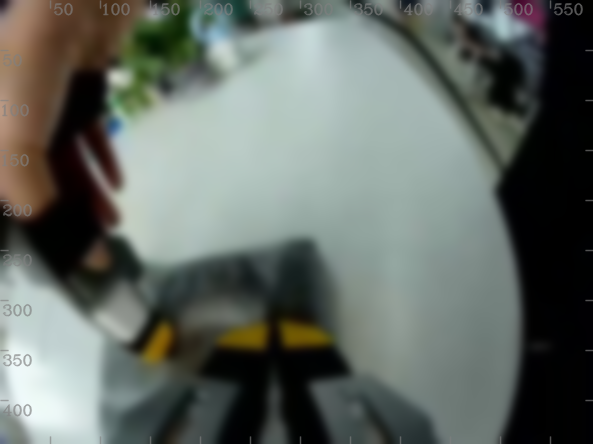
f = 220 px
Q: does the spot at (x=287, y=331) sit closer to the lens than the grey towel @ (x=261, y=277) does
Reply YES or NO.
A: YES
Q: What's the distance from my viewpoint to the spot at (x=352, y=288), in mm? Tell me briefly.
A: The spot at (x=352, y=288) sits about 129 mm away.
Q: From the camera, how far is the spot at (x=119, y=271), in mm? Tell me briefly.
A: The depth is 60 mm.
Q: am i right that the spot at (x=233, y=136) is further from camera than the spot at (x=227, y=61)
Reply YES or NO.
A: NO
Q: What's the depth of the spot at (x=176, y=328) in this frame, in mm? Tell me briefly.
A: About 122 mm.
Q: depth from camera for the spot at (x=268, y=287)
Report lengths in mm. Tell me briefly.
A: Depth: 125 mm.
